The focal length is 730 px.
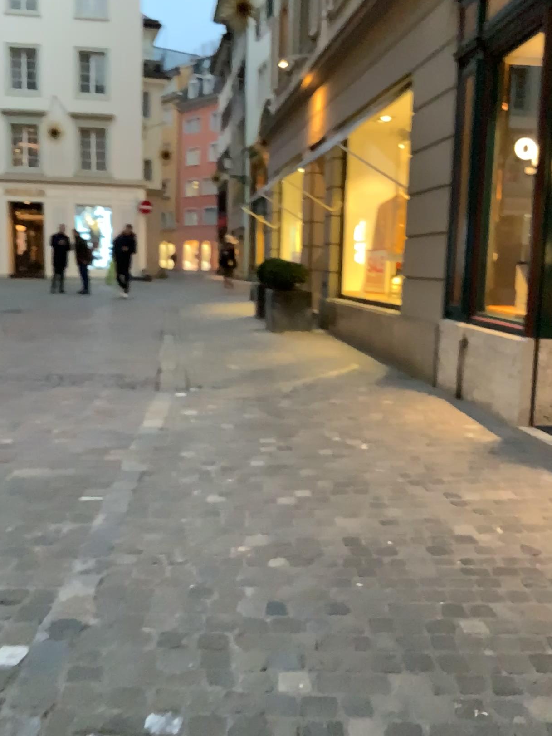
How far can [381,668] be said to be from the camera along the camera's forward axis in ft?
7.06

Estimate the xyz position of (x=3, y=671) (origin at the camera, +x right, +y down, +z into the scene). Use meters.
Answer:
(-0.76, 0.85, 2.05)

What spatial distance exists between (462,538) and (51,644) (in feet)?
5.65

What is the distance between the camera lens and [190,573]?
2722 mm

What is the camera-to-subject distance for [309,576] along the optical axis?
2733mm

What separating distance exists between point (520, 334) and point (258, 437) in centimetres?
193

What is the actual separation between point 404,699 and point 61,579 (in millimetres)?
1277

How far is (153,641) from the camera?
2.25 meters

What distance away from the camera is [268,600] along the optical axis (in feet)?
8.34

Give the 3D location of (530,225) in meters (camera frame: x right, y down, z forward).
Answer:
(1.68, -0.94, 4.82)

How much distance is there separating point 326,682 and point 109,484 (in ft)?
6.17

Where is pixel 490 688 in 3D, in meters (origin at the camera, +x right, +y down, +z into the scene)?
(0.60, 0.90, 2.06)

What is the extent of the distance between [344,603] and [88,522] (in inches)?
48.4

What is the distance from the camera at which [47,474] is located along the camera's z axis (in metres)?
3.77

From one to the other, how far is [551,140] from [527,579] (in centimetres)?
308

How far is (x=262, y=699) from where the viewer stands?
6.55 feet

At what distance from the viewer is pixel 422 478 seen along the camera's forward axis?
391 cm

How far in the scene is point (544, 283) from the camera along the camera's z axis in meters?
4.78
